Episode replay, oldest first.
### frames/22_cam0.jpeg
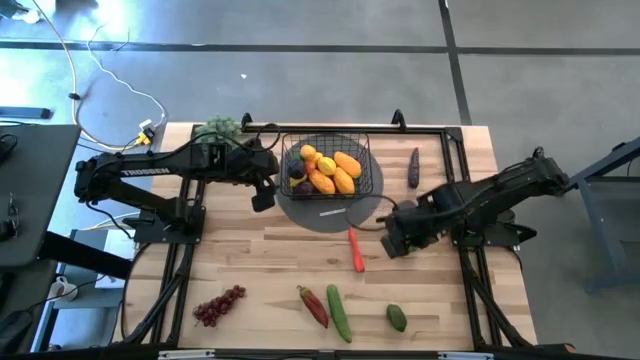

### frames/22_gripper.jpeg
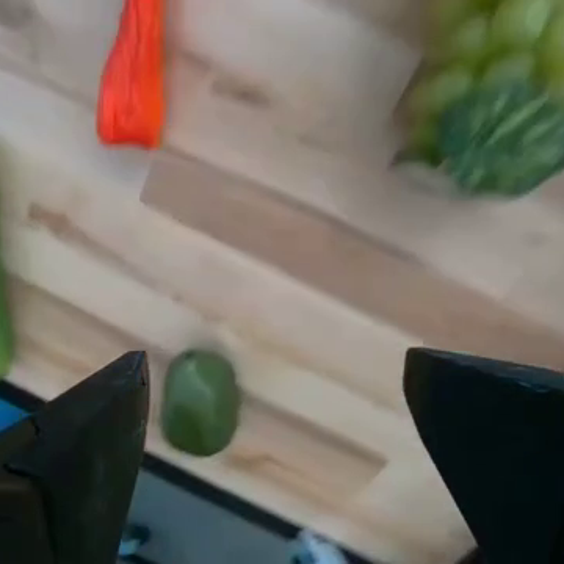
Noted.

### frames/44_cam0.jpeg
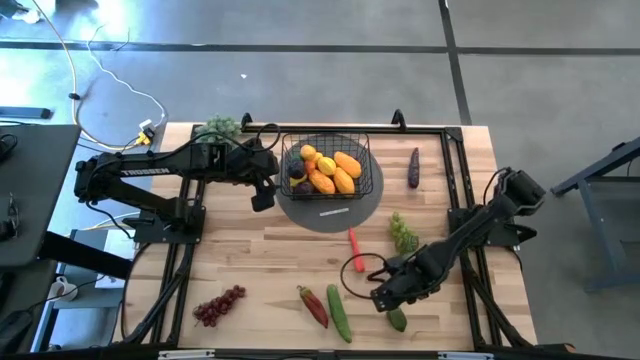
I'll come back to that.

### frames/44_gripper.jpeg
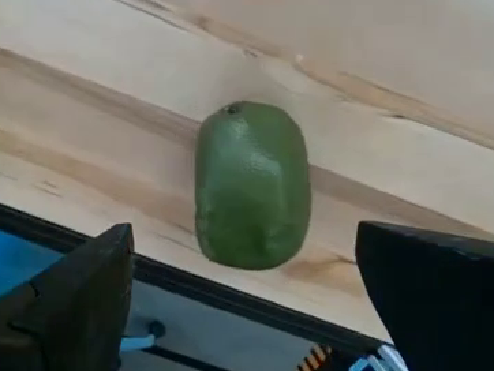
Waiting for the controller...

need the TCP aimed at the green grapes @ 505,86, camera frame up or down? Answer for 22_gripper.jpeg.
up
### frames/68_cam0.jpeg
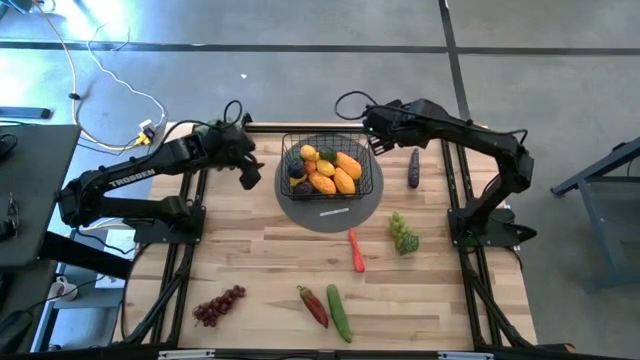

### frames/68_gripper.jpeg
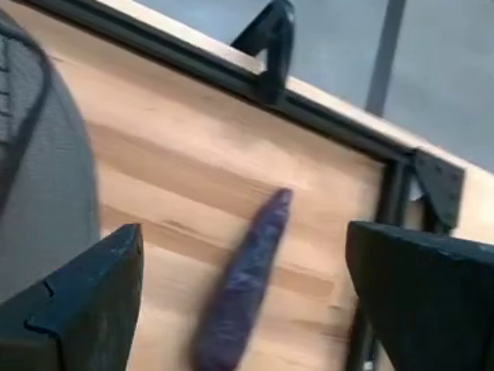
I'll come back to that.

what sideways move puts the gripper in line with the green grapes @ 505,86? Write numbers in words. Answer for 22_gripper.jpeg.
nine centimetres to the right
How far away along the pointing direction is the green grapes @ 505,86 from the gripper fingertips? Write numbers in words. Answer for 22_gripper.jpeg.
ten centimetres
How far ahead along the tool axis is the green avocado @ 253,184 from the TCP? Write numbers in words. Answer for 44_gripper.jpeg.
four centimetres
